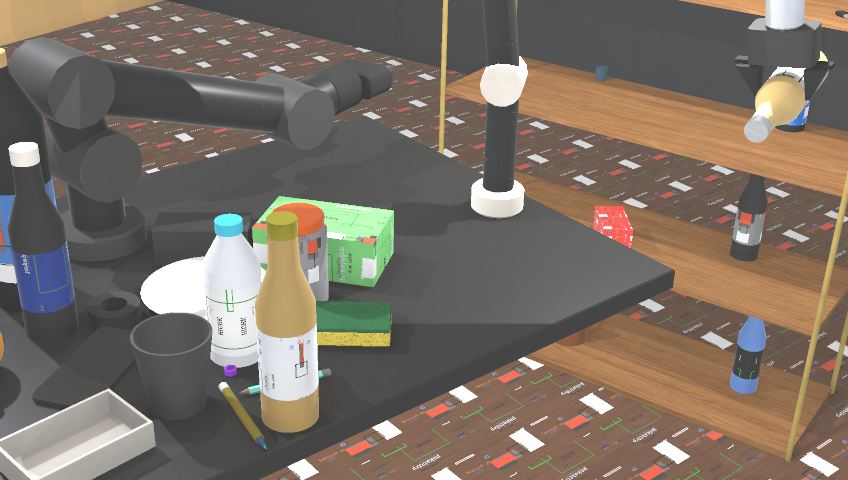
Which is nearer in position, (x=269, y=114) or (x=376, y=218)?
(x=376, y=218)

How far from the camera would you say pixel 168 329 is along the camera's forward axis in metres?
1.162

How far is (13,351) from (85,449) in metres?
0.219

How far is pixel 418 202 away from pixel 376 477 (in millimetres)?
823

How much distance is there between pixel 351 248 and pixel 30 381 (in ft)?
1.337

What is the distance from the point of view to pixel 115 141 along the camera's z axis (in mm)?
1384

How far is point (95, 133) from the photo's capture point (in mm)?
1375

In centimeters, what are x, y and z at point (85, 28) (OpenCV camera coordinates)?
(-151.0, -94.3, 489.0)

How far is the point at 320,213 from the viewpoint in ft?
4.275

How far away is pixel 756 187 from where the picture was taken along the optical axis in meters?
2.338

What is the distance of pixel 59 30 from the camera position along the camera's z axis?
485.6cm

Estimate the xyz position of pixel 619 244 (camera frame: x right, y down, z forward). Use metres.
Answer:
(0.269, 0.006, 1.507)

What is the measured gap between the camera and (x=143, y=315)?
51.95 inches

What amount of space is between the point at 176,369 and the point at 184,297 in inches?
10.31

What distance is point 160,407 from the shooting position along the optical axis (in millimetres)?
1132

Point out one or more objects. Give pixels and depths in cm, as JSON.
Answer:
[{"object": "phone", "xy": [89, 369], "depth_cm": 120.3}]

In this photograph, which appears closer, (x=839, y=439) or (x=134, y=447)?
(x=134, y=447)

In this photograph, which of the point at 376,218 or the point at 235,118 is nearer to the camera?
the point at 376,218
